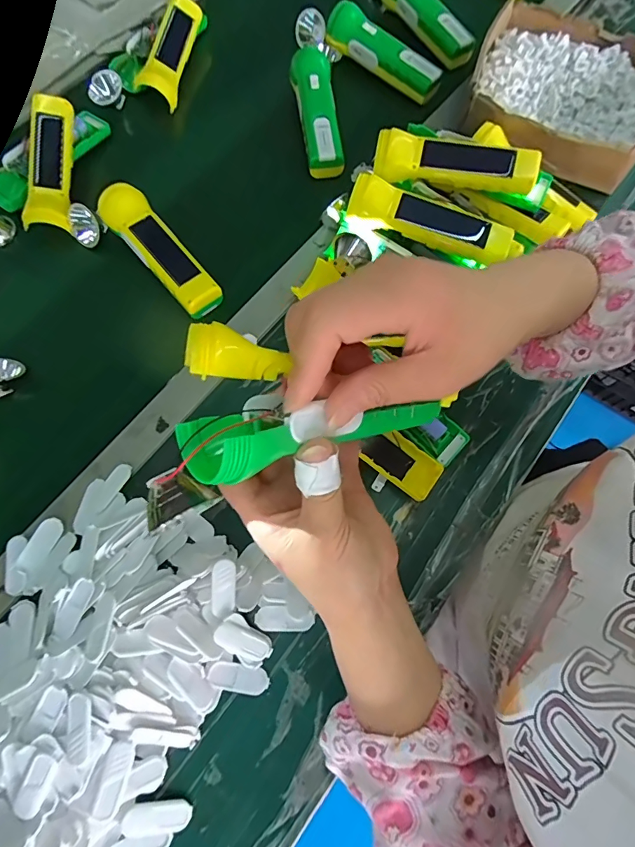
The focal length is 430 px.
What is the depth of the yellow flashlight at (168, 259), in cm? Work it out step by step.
Edge pixels: (104, 189), (215, 307)
Physical size ≈ 17.5 cm
Size in pixels = √((215 - 104)² + (307 - 189)²) = 162 px
Distance = focal length · physical size / size in pixels = 430 · 17.5 / 162 = 46.5 cm
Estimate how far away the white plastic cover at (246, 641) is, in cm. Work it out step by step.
Edge pixels: (217, 627), (269, 656)
Physical size ≈ 5.0 cm
Size in pixels = √((269 - 217)² + (656 - 627)²) = 60 px
Distance = focal length · physical size / size in pixels = 430 · 5.0 / 60 = 35.8 cm
